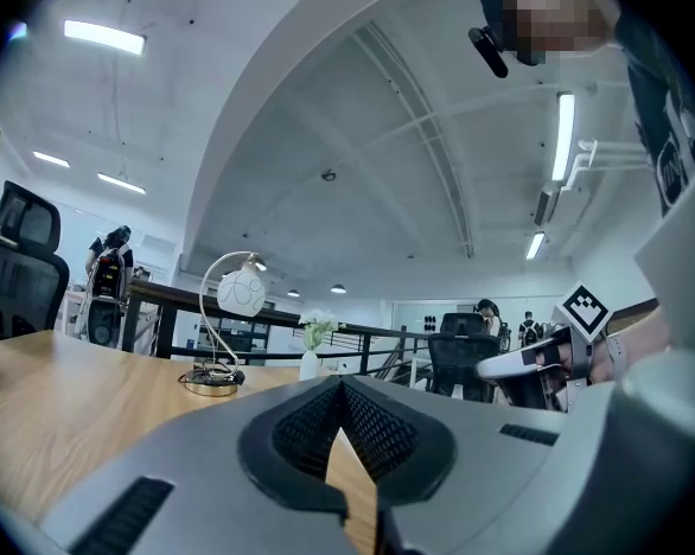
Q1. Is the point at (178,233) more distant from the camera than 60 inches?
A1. yep

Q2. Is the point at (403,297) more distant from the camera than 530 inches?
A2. nope

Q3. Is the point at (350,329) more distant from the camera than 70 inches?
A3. nope

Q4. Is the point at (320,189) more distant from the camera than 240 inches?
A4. nope

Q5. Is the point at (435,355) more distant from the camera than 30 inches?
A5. yep

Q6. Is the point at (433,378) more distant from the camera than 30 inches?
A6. yep

